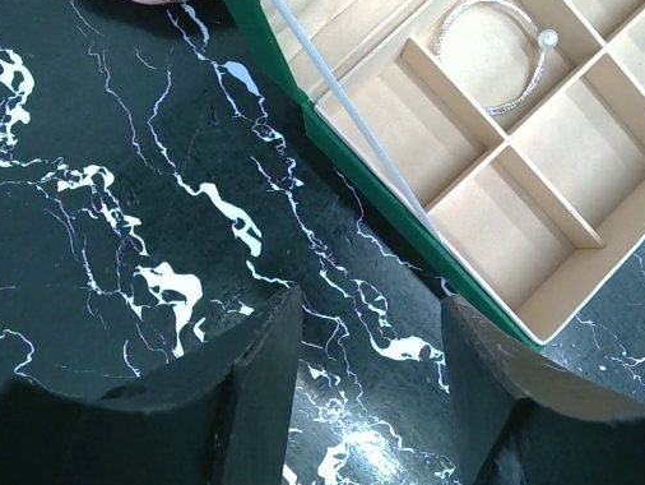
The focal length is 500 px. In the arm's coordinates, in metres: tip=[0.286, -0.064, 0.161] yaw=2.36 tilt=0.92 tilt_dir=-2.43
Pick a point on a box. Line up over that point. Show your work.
Box: pixel (544, 193)
Where the gripper would land: (350, 287)
Offset right in the image ≈ 0.109 m
Offset up in the image ≈ 0.056 m
Image right, in the arm's axes = (cos(yaw), sin(yaw)) = (cos(2.36), sin(2.36)) = (-0.710, 0.704)
Image up, in the arm's axes = (-sin(yaw), cos(yaw)) = (-0.704, -0.710)
Move = offset right × image right + offset up × image up = 0.109 × (-0.710, 0.704) + 0.056 × (-0.704, -0.710) = (-0.117, 0.037) m
Goal = tip + move = (0.286, -0.064) + (-0.117, 0.037) = (0.169, -0.027) m
Length of the move = √((-0.117)² + 0.037²) = 0.123 m
Lined up before the move (within 0.02 m)? 0.123 ≥ 0.02, so no
